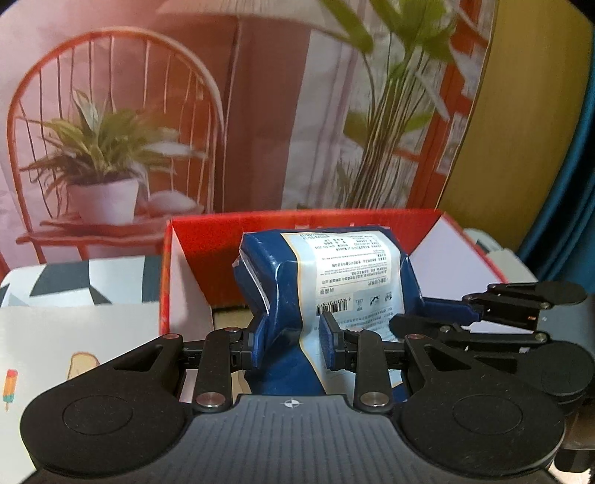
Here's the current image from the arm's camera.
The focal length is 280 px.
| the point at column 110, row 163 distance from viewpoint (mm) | 357 |
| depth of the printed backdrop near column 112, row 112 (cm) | 30.6 |
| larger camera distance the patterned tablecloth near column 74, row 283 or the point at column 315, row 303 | patterned tablecloth near column 74, row 283 |
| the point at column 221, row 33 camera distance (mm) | 281 |
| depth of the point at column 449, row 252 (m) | 0.279 |
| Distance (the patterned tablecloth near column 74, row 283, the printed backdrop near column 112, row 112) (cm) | 24.8 |
